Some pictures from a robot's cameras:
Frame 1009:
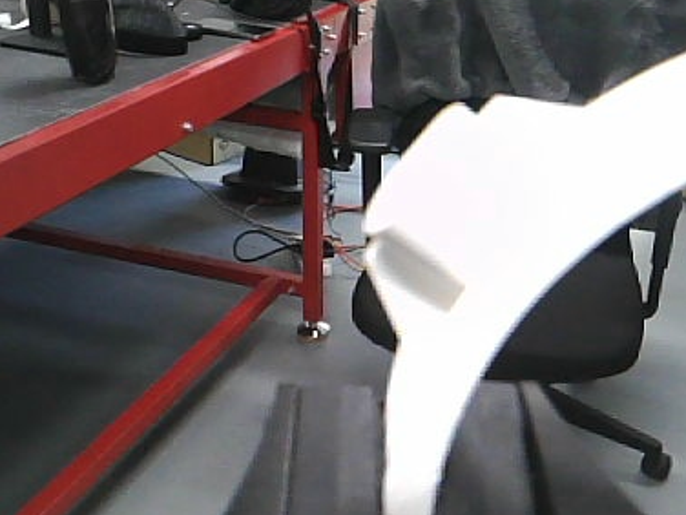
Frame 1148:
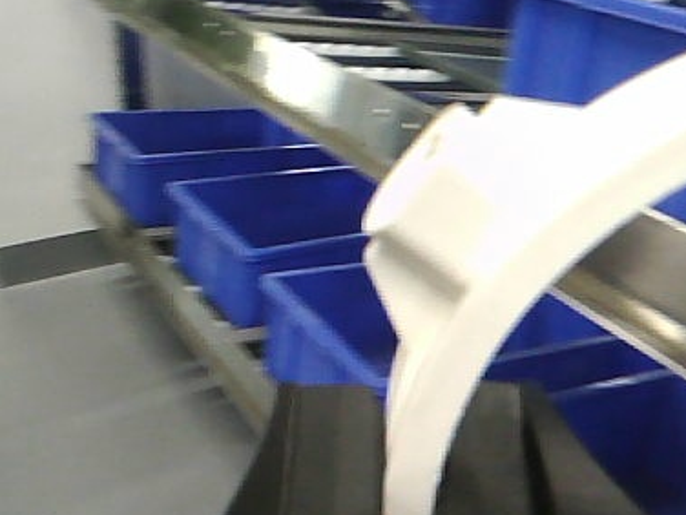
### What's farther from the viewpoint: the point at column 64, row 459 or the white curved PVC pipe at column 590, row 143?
The point at column 64, row 459.

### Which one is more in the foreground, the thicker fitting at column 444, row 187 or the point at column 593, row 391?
The thicker fitting at column 444, row 187.

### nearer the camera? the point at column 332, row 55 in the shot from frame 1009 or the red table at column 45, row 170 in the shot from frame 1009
The red table at column 45, row 170 in the shot from frame 1009.

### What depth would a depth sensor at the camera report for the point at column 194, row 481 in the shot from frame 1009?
5.7 feet.

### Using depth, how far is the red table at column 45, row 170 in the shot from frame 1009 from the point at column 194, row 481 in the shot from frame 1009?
2.5 feet.

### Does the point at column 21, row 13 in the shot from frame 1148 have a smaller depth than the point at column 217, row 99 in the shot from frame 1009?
No.

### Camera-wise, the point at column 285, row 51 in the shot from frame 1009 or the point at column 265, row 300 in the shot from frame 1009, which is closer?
The point at column 285, row 51 in the shot from frame 1009.

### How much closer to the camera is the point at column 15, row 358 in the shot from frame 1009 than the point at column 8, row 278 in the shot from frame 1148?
1.3 feet.

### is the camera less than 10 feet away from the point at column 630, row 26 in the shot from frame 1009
Yes.

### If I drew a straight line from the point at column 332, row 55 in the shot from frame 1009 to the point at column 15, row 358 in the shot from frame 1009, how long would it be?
3.3 feet.

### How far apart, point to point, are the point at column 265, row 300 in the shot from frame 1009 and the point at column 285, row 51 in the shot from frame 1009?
1.9 feet.

